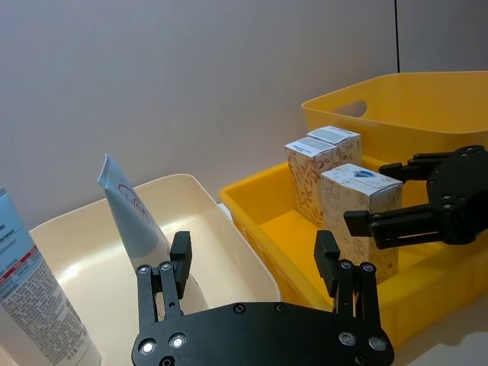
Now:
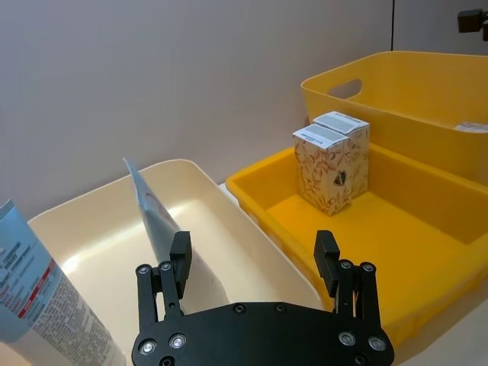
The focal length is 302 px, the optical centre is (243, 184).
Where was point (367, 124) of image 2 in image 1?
[358, 135]
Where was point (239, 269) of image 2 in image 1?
[225, 278]
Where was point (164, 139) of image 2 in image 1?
[168, 155]
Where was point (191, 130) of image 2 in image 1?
[194, 147]
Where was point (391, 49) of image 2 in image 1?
[398, 71]
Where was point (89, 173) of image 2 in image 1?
[96, 184]
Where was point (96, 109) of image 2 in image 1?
[105, 124]
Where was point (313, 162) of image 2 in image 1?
[303, 172]
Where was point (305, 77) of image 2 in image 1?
[308, 99]
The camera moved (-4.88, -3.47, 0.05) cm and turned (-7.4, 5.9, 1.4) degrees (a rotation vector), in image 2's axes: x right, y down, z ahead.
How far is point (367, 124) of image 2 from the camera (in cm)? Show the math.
Match in image 1: (358, 135)
Lens distortion: small
Without the rotation = (358, 135) rotated by (7.4, -5.9, -1.4) degrees = (325, 94)
Shift in x = 325 - 367 = -42 px
Pixels from centre = 325 - 243 = 82 px
Depth = (focal length * move right - pixels from centre * move ahead) / shift = (302 * (-4.88) - 82 * 0.05) / (-42) = (-1473.76 - 4.1) / (-42) = -1477.86 / (-42) = 35.2 cm
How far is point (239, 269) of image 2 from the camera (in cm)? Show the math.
Match in image 1: (225, 278)
Lens distortion: small
Without the rotation = (225, 278) rotated by (7.4, -5.9, -1.4) degrees = (196, 238)
Shift in x = 196 - 239 = -43 px
Pixels from centre = 196 - 243 = -47 px
Depth = (focal length * move right - pixels from centre * move ahead) / shift = (302 * (-4.88) - (-47) * 0.05) / (-43) = (-1473.76 - (-2.35)) / (-43) = -1471.41 / (-43) = 34.2 cm
